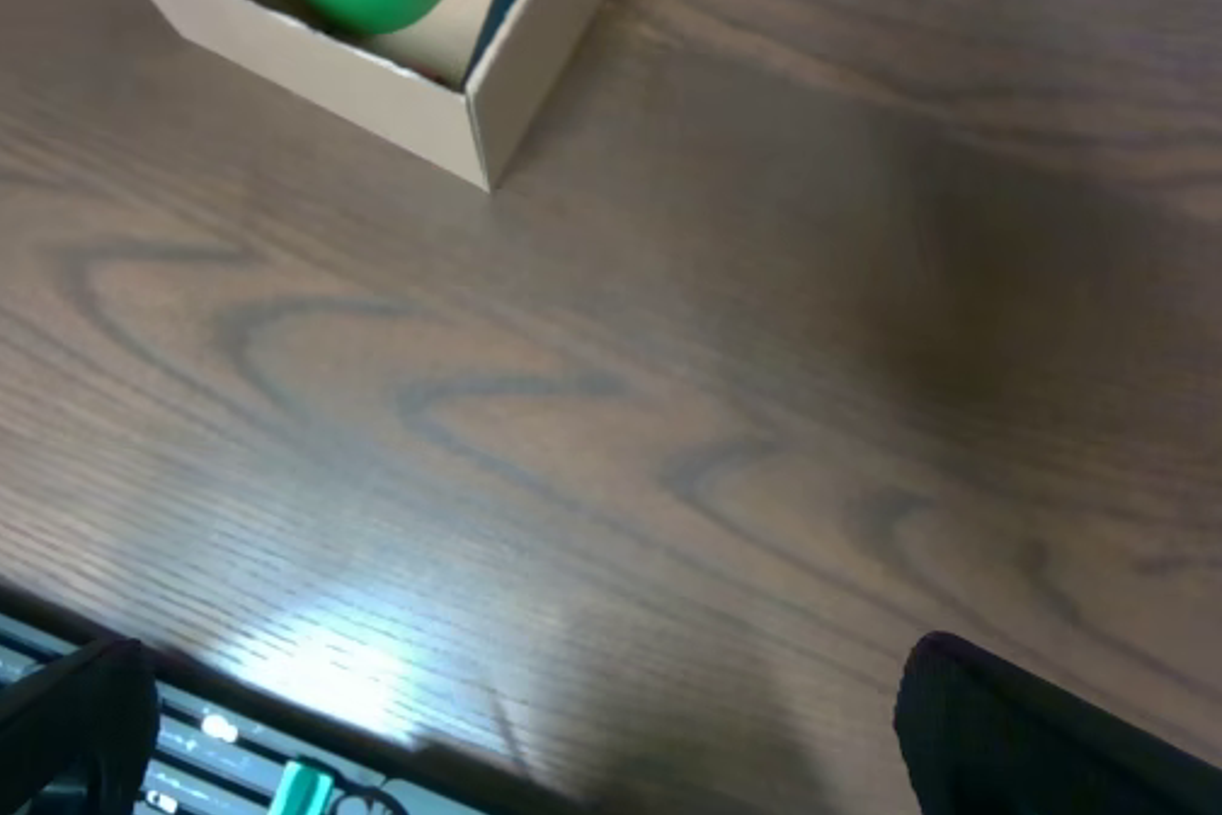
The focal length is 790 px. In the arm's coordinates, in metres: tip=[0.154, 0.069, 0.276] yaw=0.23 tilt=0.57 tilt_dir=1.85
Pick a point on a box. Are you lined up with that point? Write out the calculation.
Box: at (461, 124)
Going straight down, the gripper lands at: (544, 566)
Error right in the image ≈ -0.036 m
Error up in the image ≈ 0.190 m
Image right, in the arm's axes = (cos(yaw), sin(yaw)) = (cos(0.23), sin(0.23)) = (0.974, 0.228)
Image up, in the arm's axes = (-sin(yaw), cos(yaw)) = (-0.228, 0.974)
Move = error right * image right + error up * image up = -0.036 * (0.974, 0.228) + 0.190 * (-0.228, 0.974) = (-0.078, 0.177) m
Goal = tip + move = (0.154, 0.069) + (-0.078, 0.177) = (0.076, 0.246) m
Length of the move = sqrt((-0.078)^2 + 0.177^2) = 0.193 m
Lined up (within 0.02 m)? 0.193 >= 0.02, so no
